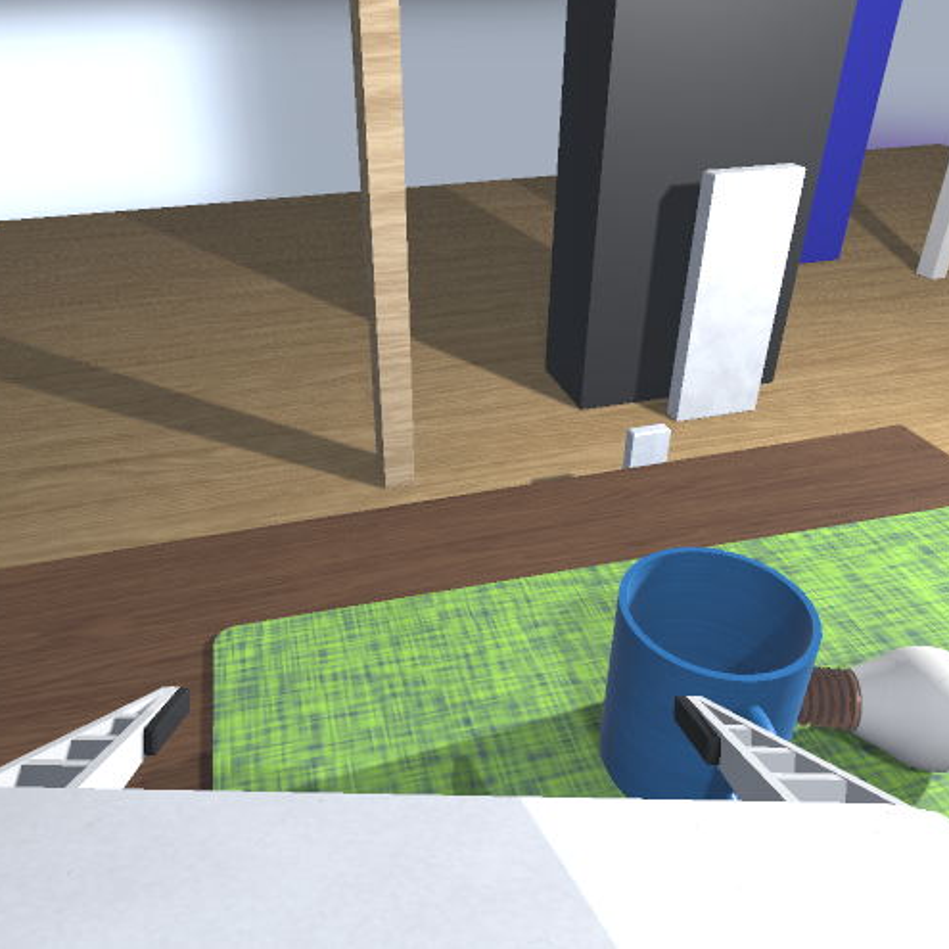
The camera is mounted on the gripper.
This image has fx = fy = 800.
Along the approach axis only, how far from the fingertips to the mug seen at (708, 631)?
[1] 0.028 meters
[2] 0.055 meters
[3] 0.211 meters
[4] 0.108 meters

3

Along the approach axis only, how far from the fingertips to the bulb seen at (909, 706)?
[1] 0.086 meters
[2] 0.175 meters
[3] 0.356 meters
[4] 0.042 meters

2

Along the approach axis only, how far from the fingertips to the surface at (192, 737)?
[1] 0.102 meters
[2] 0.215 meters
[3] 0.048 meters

2

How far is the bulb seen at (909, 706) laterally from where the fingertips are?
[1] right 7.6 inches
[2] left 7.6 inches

1

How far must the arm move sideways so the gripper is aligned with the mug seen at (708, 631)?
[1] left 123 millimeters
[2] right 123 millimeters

2

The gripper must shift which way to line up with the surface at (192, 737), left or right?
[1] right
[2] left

2

